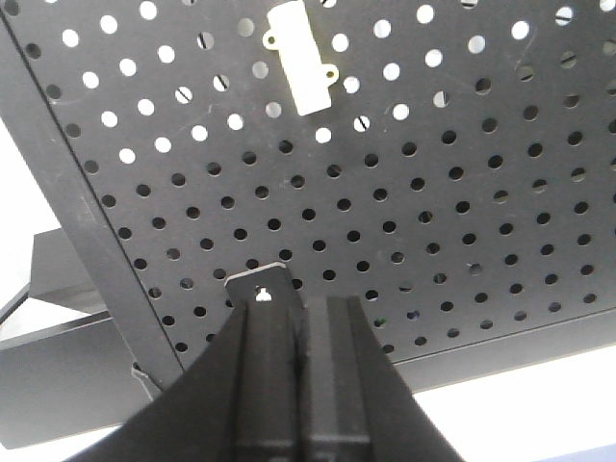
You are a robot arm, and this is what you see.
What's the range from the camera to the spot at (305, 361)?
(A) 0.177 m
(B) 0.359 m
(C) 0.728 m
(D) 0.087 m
D

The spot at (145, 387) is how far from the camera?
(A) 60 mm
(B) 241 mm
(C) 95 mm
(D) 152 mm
B

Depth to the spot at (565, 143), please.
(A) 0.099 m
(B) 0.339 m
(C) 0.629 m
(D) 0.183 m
D

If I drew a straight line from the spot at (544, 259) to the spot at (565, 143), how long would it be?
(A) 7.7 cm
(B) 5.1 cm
B

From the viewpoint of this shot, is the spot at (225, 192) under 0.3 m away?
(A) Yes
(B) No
A

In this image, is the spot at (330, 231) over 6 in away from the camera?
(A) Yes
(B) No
A

